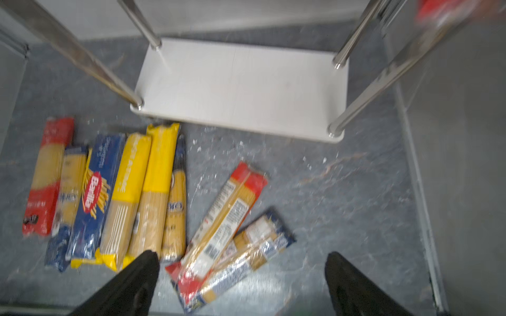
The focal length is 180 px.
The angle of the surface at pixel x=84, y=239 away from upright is 80°.
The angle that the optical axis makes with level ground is 77°.
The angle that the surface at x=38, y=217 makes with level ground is 8°.
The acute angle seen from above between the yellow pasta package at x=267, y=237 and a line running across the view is 36°.
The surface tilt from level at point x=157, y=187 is 15°.
